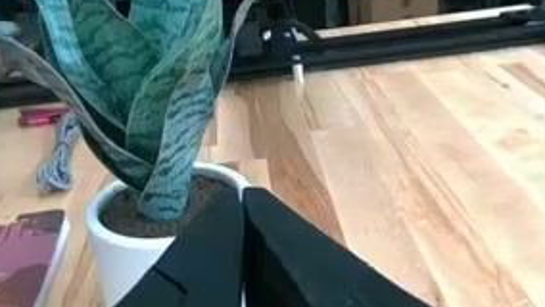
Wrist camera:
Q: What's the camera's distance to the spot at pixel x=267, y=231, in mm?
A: 88 mm.
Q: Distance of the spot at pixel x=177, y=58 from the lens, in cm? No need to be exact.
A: 27 cm.
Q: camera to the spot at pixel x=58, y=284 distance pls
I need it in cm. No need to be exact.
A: 40 cm.
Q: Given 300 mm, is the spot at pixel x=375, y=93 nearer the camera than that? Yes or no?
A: No.
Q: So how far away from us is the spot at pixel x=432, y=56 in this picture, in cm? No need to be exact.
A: 75 cm.
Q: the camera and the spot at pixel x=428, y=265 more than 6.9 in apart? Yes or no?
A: Yes.
